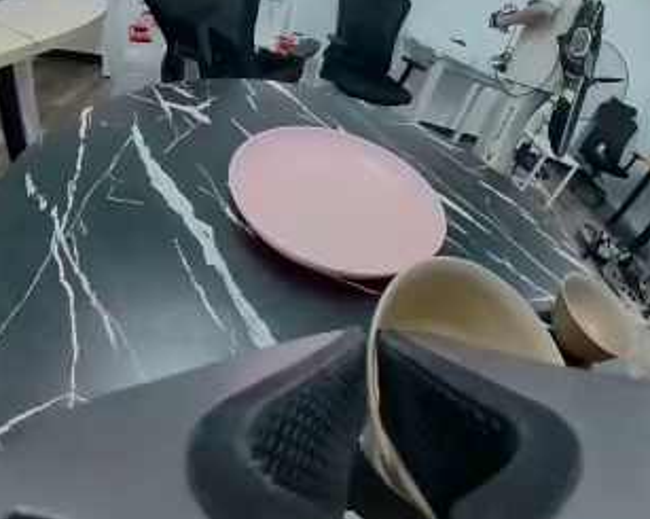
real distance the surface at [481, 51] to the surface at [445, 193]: 2304 mm
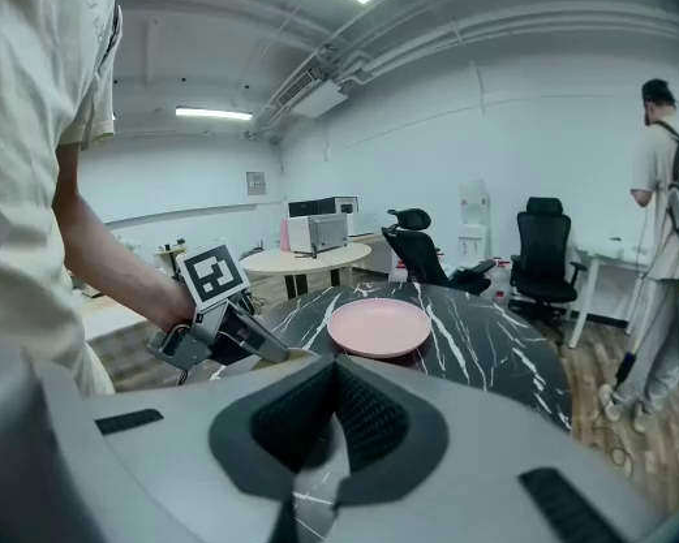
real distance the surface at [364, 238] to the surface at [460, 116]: 1754 mm
